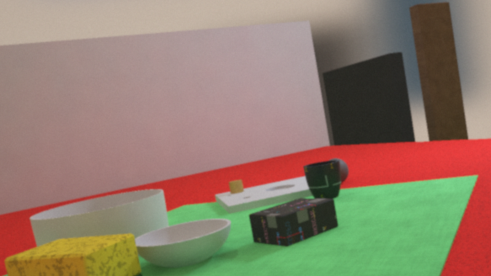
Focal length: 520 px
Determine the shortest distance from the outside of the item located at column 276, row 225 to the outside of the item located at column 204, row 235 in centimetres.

approx. 2 cm

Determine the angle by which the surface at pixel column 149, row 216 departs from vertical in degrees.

approx. 2°

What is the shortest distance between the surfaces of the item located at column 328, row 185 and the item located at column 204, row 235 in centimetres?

approx. 18 cm

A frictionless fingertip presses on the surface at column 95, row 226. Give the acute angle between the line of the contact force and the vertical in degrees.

approx. 88°

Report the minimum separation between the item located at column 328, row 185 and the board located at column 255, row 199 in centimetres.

approx. 2 cm

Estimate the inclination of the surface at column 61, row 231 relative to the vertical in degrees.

approx. 2°

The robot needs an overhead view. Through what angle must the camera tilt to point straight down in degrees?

approx. 88°

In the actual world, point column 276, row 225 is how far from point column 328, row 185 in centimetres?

approx. 20 cm

